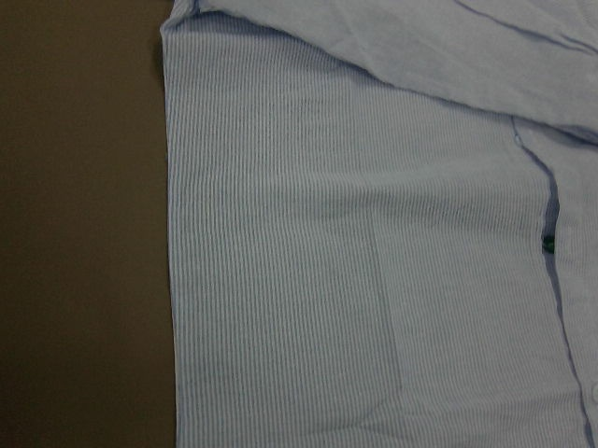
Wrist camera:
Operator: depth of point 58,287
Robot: 9.3 inches
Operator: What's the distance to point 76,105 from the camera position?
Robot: 10.5 inches
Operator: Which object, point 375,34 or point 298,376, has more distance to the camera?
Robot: point 375,34
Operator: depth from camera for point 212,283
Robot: 10.1 inches
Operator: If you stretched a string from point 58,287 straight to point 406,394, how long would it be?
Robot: 8.3 inches
